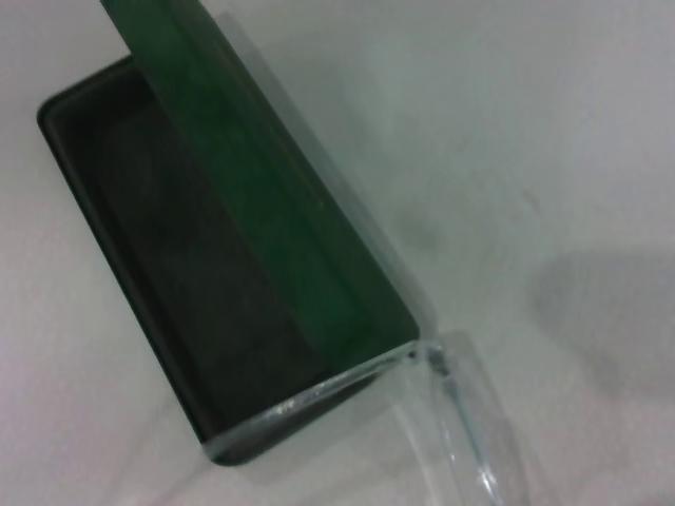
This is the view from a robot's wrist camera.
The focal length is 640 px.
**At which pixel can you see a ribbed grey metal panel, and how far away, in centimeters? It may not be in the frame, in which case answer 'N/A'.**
N/A

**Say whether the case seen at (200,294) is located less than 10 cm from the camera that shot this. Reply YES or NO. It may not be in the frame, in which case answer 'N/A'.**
NO

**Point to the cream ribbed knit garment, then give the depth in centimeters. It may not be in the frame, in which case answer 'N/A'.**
N/A

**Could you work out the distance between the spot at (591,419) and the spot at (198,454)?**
13.6 cm

